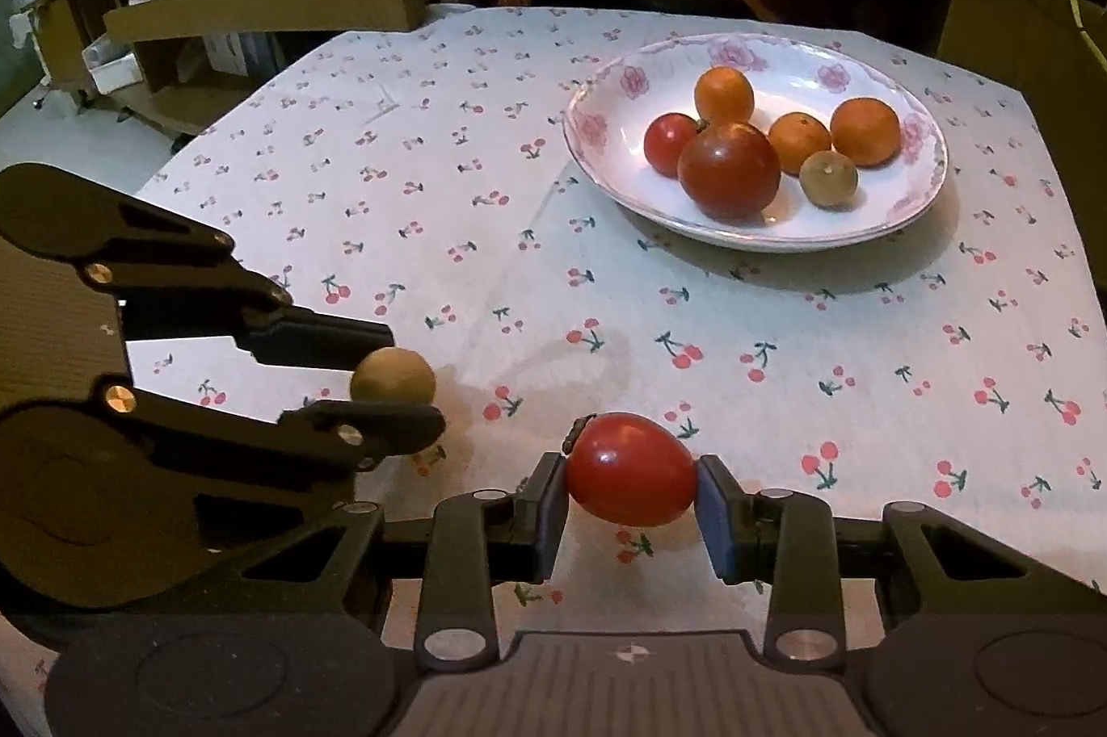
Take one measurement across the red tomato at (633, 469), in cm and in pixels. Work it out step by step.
Real size ≈ 2.5 cm
Opposite edges: (608, 520), (656, 424)
Size in the image = √((656 - 608)² + (520 - 424)²) = 107 px
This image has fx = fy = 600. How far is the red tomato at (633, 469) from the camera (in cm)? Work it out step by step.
Distance from the camera = focal length · real size / size in the image = 600 · 2.5 / 107 = 14.0 cm
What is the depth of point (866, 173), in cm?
27.1
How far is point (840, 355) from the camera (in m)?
0.21
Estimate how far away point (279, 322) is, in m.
0.15
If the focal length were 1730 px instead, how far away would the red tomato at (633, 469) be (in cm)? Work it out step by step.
Distance from the camera = focal length · real size / size in the image = 1730 · 2.5 / 107 = 40.4 cm
